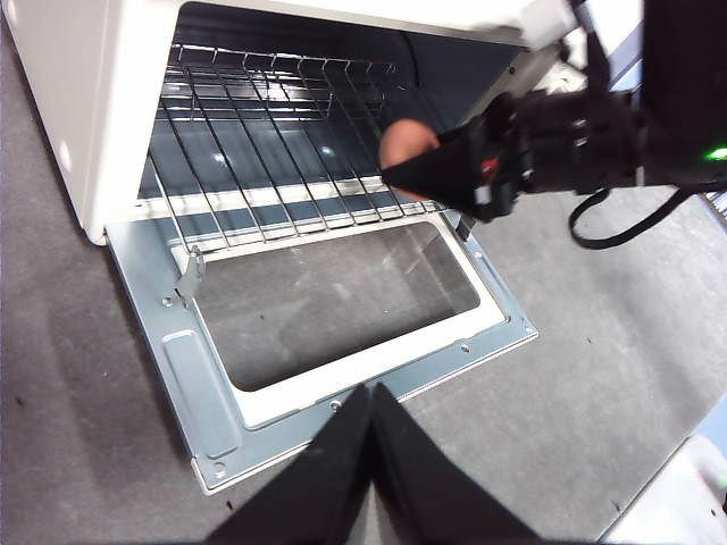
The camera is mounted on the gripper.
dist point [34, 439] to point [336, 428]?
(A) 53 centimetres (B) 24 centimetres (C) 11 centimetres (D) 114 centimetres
B
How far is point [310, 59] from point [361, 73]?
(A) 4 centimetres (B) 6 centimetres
B
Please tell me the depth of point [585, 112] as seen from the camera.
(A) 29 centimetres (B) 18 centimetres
A
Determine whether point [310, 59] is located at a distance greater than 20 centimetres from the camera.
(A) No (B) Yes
B
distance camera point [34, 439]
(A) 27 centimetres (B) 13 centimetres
A
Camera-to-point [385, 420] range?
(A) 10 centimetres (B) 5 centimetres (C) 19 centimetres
A
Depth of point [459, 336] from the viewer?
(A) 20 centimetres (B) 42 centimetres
B
